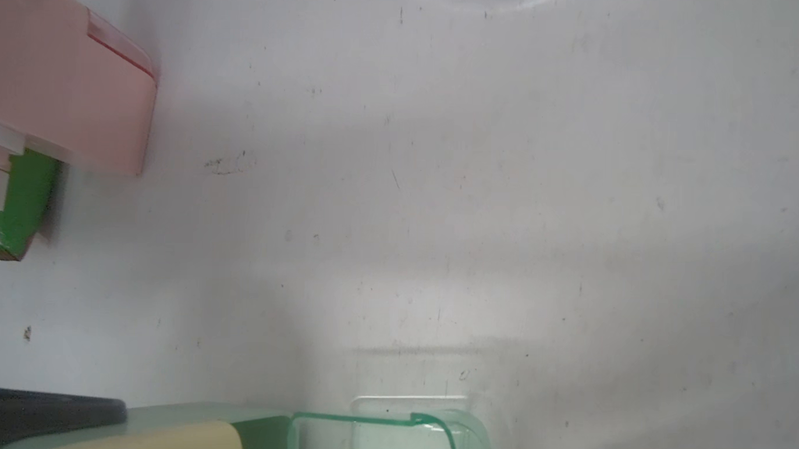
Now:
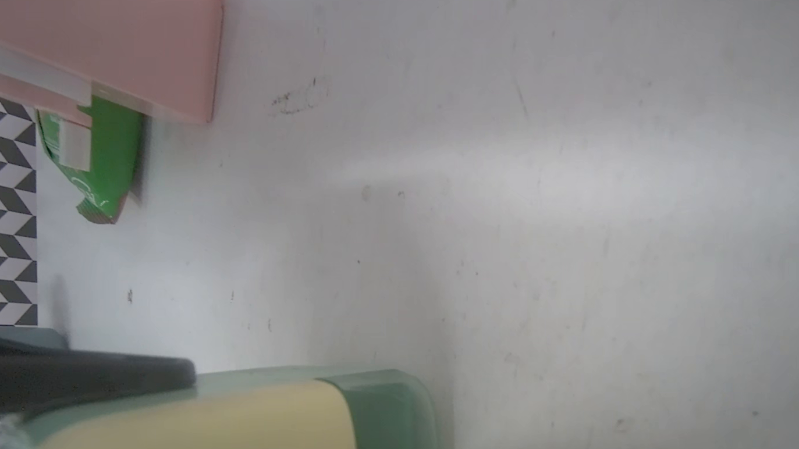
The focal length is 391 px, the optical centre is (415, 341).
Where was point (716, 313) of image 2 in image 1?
[478, 296]
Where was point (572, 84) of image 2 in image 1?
[398, 173]
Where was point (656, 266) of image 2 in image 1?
[448, 273]
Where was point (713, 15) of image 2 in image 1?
[461, 143]
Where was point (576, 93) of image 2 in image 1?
[401, 179]
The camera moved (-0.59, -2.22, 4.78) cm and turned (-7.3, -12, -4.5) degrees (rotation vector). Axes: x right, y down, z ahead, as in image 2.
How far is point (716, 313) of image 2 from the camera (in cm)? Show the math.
In image 1: (478, 296)
Lens distortion: small
With the camera's turn undone = (478, 296) rotated by (7.3, 12, 4.5) degrees = (575, 249)
Shift in x = 575 - 716 = -141 px
Pixels from centre = 575 - 415 = 160 px
Depth = (focal length * move right - pixels from centre * move ahead) / shift = (391 * (-0.59) - 160 * 4.78) / (-141) = (-230.69 - 764.8) / (-141) = -995.49 / (-141) = 7.1 cm
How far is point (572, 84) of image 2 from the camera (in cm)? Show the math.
In image 1: (398, 173)
Lens distortion: small, but non-square pixels can throw off triangulation
Depth by eye ≈ 8.5 cm
